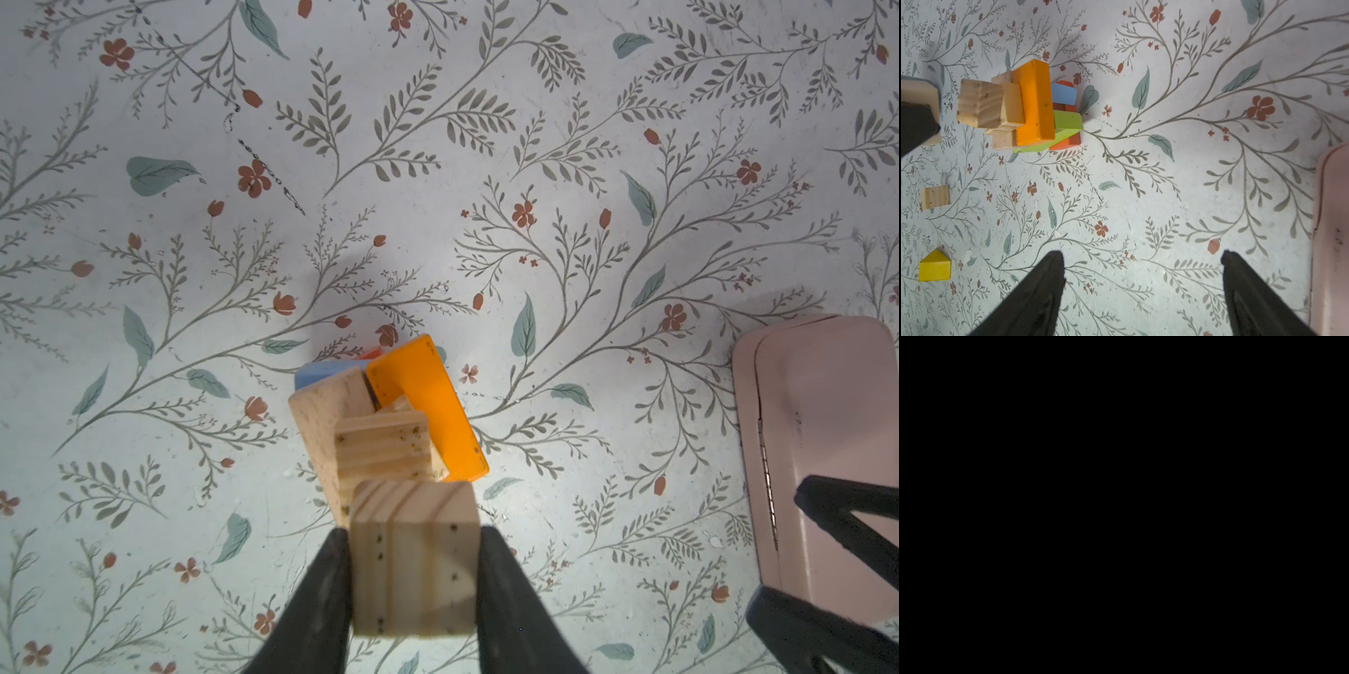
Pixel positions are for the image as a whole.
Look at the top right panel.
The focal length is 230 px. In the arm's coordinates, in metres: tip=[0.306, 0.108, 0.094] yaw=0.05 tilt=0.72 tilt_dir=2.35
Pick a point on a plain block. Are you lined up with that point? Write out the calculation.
Plain block: pixel (935, 197)
Going straight down, the gripper lands at: (1199, 214)
Offset right in the image ≈ -0.408 m
Offset up in the image ≈ -0.024 m (measured parallel to the ground, though from here the point appears above the landing spot)
Image right, in the arm's axes = (cos(yaw), sin(yaw)) = (cos(0.05), sin(0.05)) = (0.999, 0.050)
Image up, in the arm's axes = (-sin(yaw), cos(yaw)) = (-0.050, 0.999)
Move = offset right * image right + offset up * image up = -0.408 * (0.999, 0.050) + (-0.024) * (-0.050, 0.999) = (-0.406, -0.044) m
Goal = tip + move = (0.306, 0.108) + (-0.406, -0.044) = (-0.100, 0.064) m
Length of the move = sqrt((-0.406)^2 + (-0.044)^2) = 0.408 m
Lined up (within 0.02 m)? 0.408 >= 0.02, so no
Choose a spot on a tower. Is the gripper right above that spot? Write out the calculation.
Tower: pixel (1035, 104)
Going straight down, the gripper lands at: (1199, 214)
Offset right in the image ≈ -0.101 m
Offset up in the image ≈ 0.077 m
Image right, in the arm's axes = (cos(yaw), sin(yaw)) = (cos(0.05), sin(0.05)) = (0.999, 0.050)
Image up, in the arm's axes = (-sin(yaw), cos(yaw)) = (-0.050, 0.999)
Move = offset right * image right + offset up * image up = -0.101 * (0.999, 0.050) + 0.077 * (-0.050, 0.999) = (-0.105, 0.072) m
Goal = tip + move = (0.306, 0.108) + (-0.105, 0.072) = (0.201, 0.180) m
Length of the move = sqrt((-0.105)^2 + 0.072^2) = 0.127 m
Lined up (within 0.02 m)? 0.127 >= 0.02, so no
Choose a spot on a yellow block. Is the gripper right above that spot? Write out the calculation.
Yellow block: pixel (935, 266)
Going straight down, the gripper lands at: (1199, 214)
Offset right in the image ≈ -0.414 m
Offset up in the image ≈ -0.125 m
Image right, in the arm's axes = (cos(yaw), sin(yaw)) = (cos(0.05), sin(0.05)) = (0.999, 0.050)
Image up, in the arm's axes = (-sin(yaw), cos(yaw)) = (-0.050, 0.999)
Move = offset right * image right + offset up * image up = -0.414 * (0.999, 0.050) + (-0.125) * (-0.050, 0.999) = (-0.407, -0.146) m
Goal = tip + move = (0.306, 0.108) + (-0.407, -0.146) = (-0.101, -0.038) m
Length of the move = sqrt((-0.407)^2 + (-0.146)^2) = 0.432 m
Lined up (within 0.02 m)? 0.432 >= 0.02, so no
